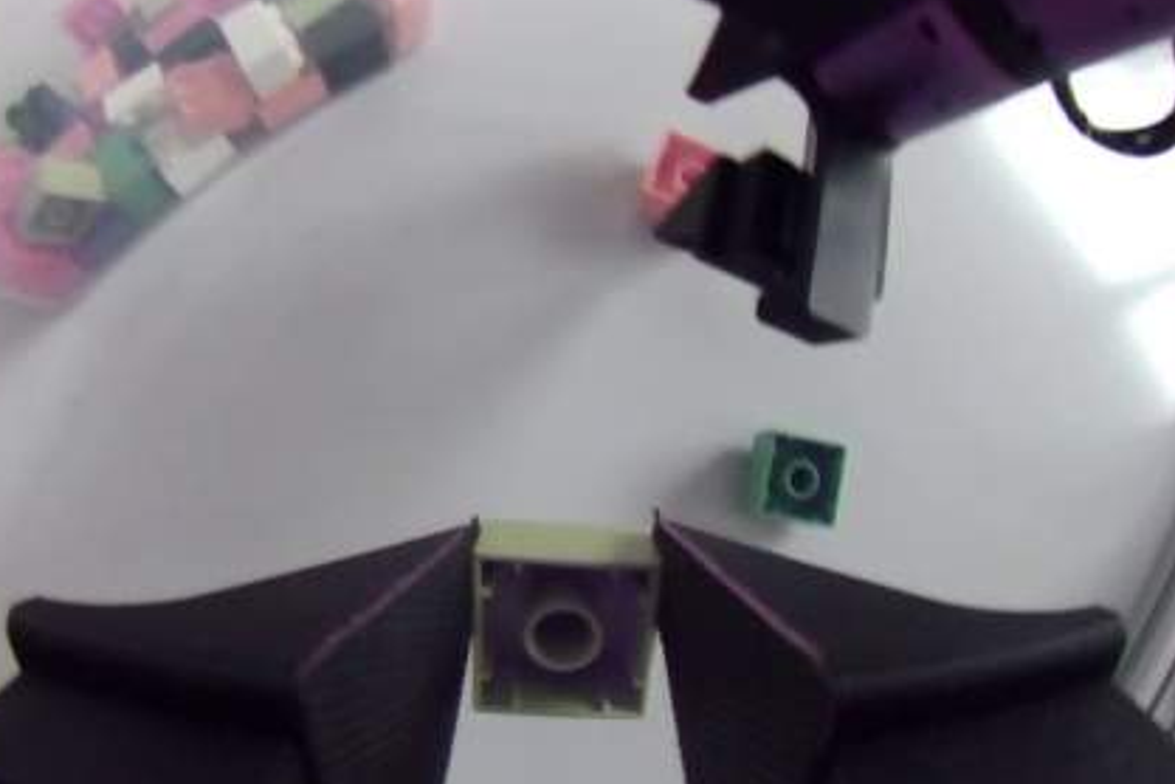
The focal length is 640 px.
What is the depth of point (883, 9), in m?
0.116
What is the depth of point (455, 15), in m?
0.272
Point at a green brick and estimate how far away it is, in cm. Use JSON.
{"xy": [796, 463], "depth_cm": 21.8}
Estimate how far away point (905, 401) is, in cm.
24.6
